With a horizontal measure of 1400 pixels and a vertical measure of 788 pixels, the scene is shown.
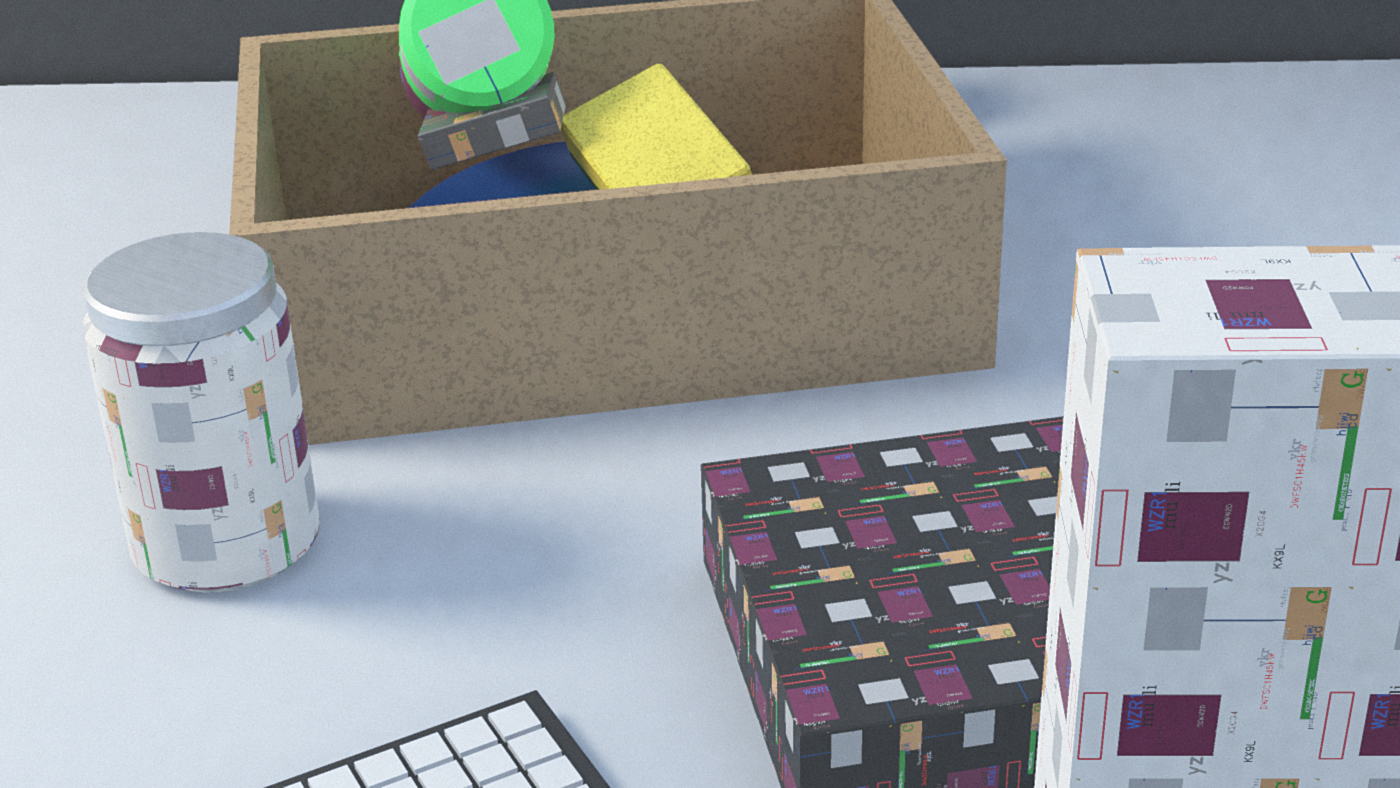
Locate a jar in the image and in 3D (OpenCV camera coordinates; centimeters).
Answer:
(201, 410), at (-21.2, 0.7, 86.6)

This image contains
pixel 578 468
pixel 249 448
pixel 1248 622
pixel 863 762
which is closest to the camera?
pixel 1248 622

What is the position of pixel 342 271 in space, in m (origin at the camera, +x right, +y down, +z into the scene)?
(-0.172, -0.059, 0.979)

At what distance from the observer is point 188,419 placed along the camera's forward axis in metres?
0.867

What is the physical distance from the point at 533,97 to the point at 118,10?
47.6 cm

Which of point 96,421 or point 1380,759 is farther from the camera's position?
point 96,421

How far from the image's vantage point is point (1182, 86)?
54.56 inches

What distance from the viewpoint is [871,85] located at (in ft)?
4.034

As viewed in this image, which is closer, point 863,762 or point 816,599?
point 863,762

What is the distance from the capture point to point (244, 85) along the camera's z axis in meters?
1.118

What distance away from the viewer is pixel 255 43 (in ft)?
3.843

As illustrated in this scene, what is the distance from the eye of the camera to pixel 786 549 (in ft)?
2.769

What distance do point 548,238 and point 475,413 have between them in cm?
10.4

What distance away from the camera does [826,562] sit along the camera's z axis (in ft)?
2.742

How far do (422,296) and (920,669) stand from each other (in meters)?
0.345

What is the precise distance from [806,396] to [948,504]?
0.643 feet

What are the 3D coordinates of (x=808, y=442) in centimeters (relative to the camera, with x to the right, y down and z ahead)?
(5.4, 2.4, 101.5)

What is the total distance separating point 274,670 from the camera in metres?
0.872
